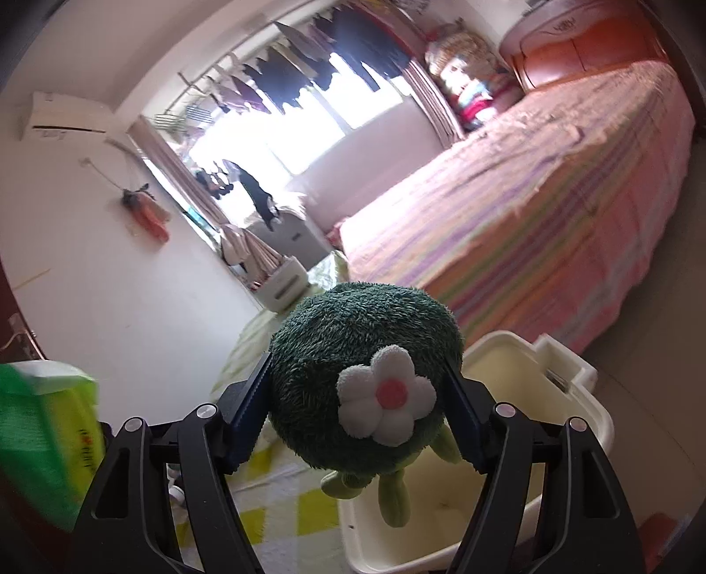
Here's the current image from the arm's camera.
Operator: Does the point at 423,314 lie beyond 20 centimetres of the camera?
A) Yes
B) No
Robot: B)
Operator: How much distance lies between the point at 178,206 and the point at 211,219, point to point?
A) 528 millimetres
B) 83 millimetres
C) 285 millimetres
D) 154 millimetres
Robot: C)
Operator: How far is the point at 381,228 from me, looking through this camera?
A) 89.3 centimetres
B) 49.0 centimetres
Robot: A)
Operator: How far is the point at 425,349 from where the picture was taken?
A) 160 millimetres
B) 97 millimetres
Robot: B)
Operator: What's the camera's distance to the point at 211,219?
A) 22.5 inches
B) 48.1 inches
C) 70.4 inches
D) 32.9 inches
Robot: C)
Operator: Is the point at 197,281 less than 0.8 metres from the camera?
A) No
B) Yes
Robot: A)
